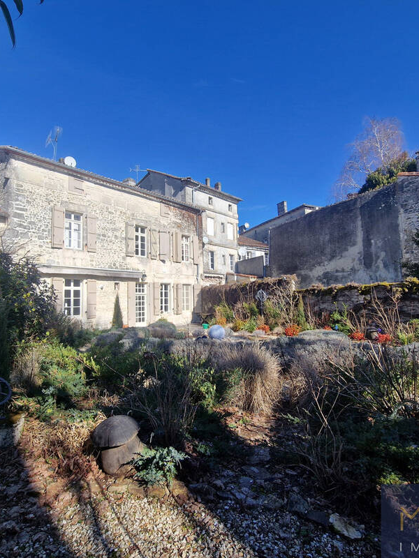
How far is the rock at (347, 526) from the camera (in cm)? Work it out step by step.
Edge pixels: (328, 517), (362, 537)
Actual span ≈ 24.7 cm
Span in pixels = √((362 − 328)² + (537 − 517)²) = 39 px
Focal length ≈ 320 px
Depth = focal length × actual span ÷ span in pixels = 320 × 24.7 ÷ 39 = 202.7 cm
